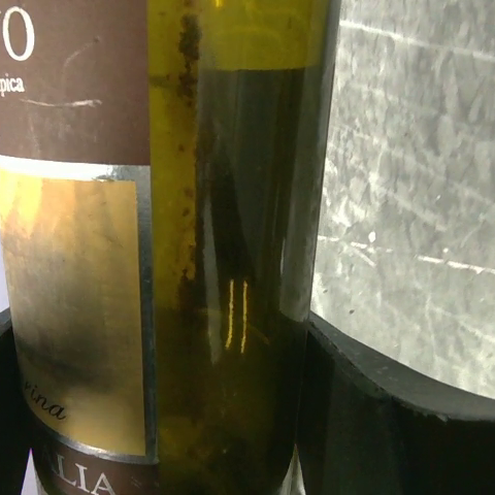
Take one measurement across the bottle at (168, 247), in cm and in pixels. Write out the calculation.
Actual size ≈ 6.2 cm
Edge pixels: (2, 247), (314, 247)
Size in the image = 314 - 2 = 312 px
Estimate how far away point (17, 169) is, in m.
0.075
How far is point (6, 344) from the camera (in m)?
0.097
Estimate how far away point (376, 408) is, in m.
0.078
